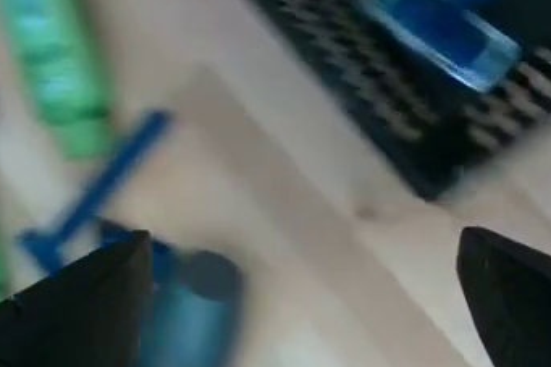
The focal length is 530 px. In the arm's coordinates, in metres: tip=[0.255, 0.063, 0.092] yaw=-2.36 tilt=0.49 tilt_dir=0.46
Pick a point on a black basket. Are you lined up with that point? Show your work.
Black basket: at (401, 123)
Going straight down, the gripper lands at: (417, 168)
Gap right in the picture ~ 0.002 m
Gap up in the picture ~ 0.022 m
Picture right, in the arm's axes = (cos(yaw), sin(yaw)) = (cos(-2.36), sin(-2.36)) = (-0.710, -0.704)
Picture up, in the arm's axes = (-sin(yaw), cos(yaw)) = (0.704, -0.710)
Move = gap right * picture right + gap up * picture up = 0.002 * (-0.710, -0.704) + 0.022 * (0.704, -0.710) = (0.014, -0.017) m
Goal = tip + move = (0.255, 0.063) + (0.014, -0.017) = (0.269, 0.046) m
Length of the move = sqrt(0.014**2 + (-0.017)**2) = 0.022 m
Lined up (within 0.02 m)? 0.022 >= 0.02, so no
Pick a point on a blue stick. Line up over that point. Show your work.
Blue stick: at (448, 18)
Going straight down, the gripper lands at: (417, 168)
Gap right in the picture ~ 0.010 m
Gap up in the picture ~ 0.054 m
Picture right, in the arm's axes = (cos(yaw), sin(yaw)) = (cos(-2.36), sin(-2.36)) = (-0.710, -0.704)
Picture up, in the arm's axes = (-sin(yaw), cos(yaw)) = (0.704, -0.710)
Move = gap right * picture right + gap up * picture up = 0.010 * (-0.710, -0.704) + 0.054 * (0.704, -0.710) = (0.031, -0.045) m
Goal = tip + move = (0.255, 0.063) + (0.031, -0.045) = (0.286, 0.018) m
Length of the move = sqrt(0.031**2 + (-0.045)**2) = 0.055 m
Lined up before the move (within 0.02 m)? 0.055 >= 0.02, so no
